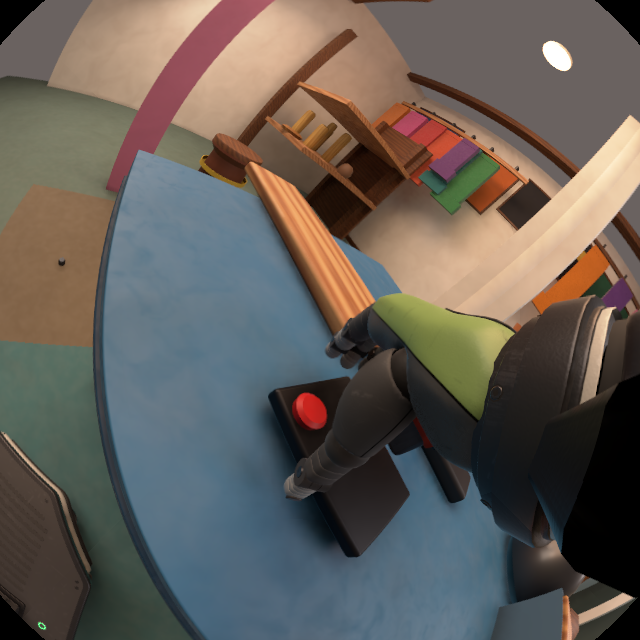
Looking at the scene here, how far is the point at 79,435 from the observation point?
46.0 cm

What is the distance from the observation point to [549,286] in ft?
7.57

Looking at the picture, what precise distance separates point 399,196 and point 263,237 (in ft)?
13.61

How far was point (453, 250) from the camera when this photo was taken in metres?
3.19

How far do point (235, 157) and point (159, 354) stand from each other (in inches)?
82.90

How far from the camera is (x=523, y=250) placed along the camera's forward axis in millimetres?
1129

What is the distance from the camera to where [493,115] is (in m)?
2.08

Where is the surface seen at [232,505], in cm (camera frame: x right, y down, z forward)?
(-5.2, 11.0, 11.7)

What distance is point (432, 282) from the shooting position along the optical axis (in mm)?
3378

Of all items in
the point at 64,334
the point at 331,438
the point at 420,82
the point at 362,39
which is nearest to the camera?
the point at 331,438

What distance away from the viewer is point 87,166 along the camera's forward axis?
0.98 m

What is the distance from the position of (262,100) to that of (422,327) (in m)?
4.28

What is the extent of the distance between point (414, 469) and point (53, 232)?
1.54 m

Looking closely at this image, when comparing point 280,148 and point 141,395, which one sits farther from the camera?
point 280,148

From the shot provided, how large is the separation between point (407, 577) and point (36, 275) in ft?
4.40

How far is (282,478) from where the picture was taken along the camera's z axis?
15.3cm

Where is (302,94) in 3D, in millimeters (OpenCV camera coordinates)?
(-271, -3491, 2841)

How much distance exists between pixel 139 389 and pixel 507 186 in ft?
13.92

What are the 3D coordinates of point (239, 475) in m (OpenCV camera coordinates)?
(-0.051, 0.098, 0.134)

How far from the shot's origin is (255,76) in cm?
232.3

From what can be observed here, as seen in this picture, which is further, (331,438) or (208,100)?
(208,100)

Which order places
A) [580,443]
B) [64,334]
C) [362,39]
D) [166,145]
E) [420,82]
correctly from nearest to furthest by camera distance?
1. [580,443]
2. [64,334]
3. [166,145]
4. [362,39]
5. [420,82]

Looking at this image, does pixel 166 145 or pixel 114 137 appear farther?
pixel 166 145
